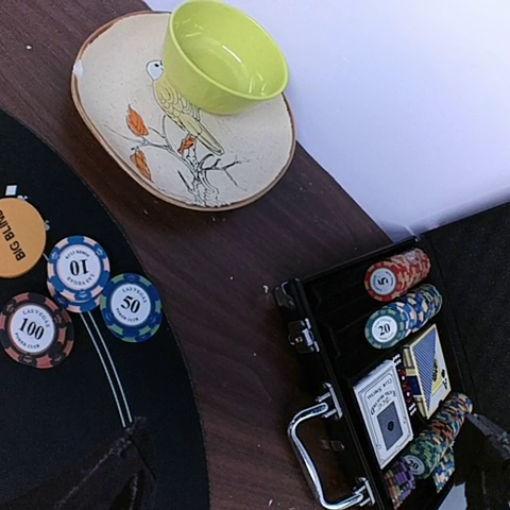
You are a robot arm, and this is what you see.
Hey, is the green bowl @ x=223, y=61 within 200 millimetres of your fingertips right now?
no

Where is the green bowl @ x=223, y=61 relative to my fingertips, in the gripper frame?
75 millimetres to the left / 129 millimetres up / 274 millimetres forward

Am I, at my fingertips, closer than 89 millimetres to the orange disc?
no

